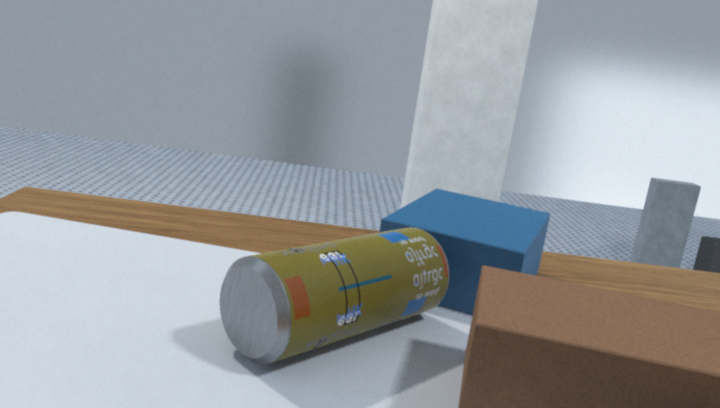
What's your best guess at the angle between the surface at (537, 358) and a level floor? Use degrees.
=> 90
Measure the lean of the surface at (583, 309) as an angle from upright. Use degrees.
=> 90
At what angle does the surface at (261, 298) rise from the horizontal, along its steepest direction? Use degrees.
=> 90
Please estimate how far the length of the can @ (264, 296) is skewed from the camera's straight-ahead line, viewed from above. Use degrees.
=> 41
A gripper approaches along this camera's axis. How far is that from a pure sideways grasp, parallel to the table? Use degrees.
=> 14
